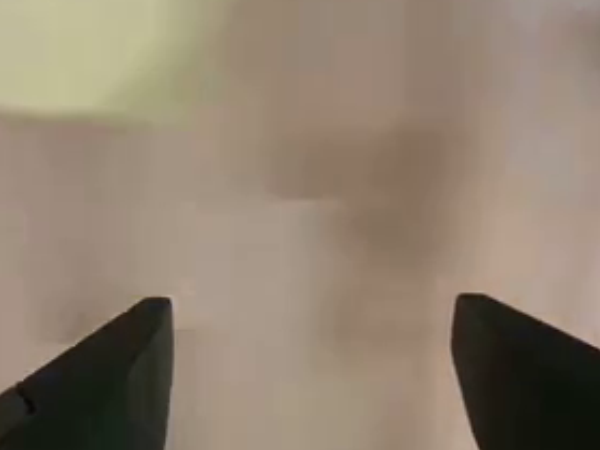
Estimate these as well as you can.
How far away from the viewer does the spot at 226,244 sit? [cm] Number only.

22.8

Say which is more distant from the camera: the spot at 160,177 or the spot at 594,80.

spot at 594,80

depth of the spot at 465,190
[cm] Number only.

24.9

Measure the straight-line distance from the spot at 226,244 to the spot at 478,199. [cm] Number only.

9.1

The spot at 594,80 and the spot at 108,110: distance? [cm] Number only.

16.5

